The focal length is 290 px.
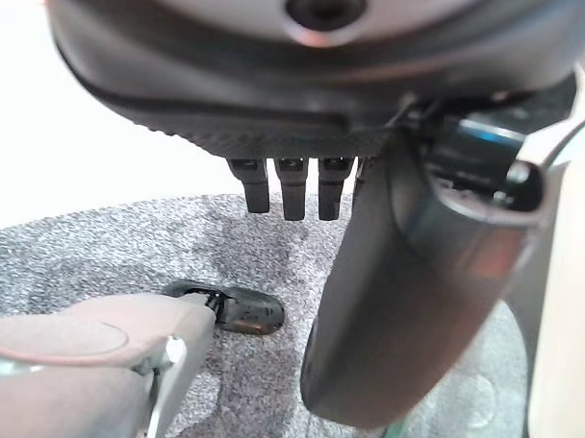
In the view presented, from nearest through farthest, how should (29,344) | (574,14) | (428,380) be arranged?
(574,14)
(428,380)
(29,344)

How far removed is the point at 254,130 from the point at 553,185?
22.0 cm

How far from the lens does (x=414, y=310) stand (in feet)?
0.20

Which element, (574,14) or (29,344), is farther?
(29,344)

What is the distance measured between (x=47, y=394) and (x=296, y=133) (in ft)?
0.45

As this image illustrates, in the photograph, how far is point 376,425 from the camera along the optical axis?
0.09m

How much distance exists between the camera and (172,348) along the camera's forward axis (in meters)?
0.20

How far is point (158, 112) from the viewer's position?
2.41 inches

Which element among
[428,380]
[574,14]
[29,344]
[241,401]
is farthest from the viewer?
[241,401]

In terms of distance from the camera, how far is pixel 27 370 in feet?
0.39

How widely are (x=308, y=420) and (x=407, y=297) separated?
47.5cm

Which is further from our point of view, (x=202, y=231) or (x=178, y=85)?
(x=202, y=231)

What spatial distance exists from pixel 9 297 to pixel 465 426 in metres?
0.73

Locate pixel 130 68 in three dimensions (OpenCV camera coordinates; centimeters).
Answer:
(-2.8, -2.6, 5.3)

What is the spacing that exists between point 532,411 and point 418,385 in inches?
5.40

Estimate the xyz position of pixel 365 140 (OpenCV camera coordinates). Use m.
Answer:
(0.017, -0.018, 0.068)

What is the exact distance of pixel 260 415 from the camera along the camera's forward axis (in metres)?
0.42

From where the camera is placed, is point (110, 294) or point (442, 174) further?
point (110, 294)

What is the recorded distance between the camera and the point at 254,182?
0.15 m

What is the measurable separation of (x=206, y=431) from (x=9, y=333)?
0.37 metres

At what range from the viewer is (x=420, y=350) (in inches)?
2.62

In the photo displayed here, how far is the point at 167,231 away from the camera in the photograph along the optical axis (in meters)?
0.46

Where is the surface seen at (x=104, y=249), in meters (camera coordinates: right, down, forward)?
(-0.273, 0.045, 0.436)
